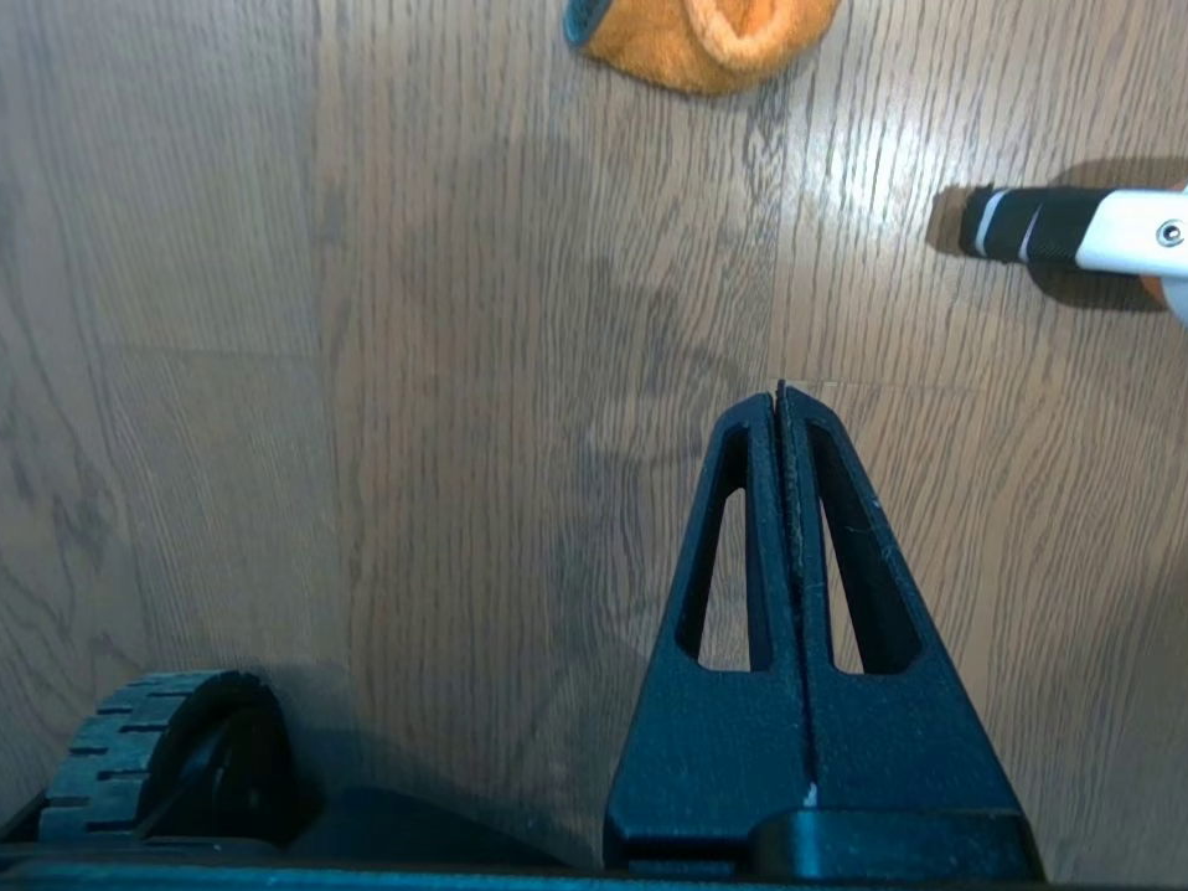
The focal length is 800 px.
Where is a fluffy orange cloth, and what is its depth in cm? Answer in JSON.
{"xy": [693, 45], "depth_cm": 36.8}
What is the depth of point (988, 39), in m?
0.400
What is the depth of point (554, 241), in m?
0.431
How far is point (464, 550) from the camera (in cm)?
48.4
